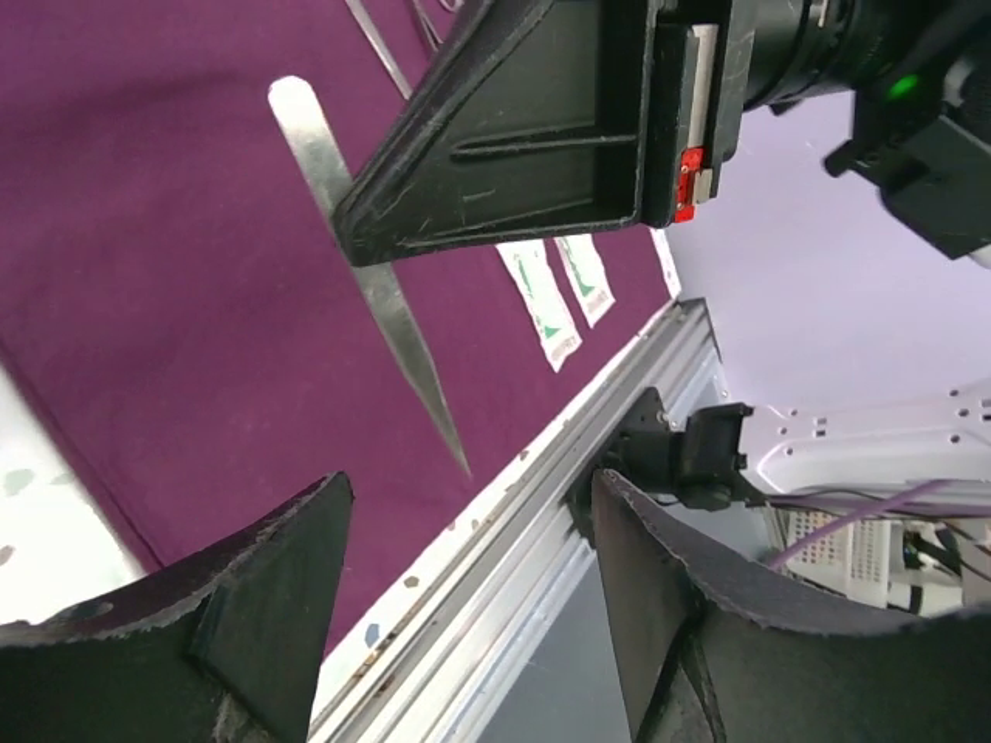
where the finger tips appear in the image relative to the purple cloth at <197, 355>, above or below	below
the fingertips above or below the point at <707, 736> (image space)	above
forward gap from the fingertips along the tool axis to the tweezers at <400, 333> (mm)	43
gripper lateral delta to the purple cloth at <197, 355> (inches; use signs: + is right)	-6.0
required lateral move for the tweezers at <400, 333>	left
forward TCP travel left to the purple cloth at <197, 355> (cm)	13.7
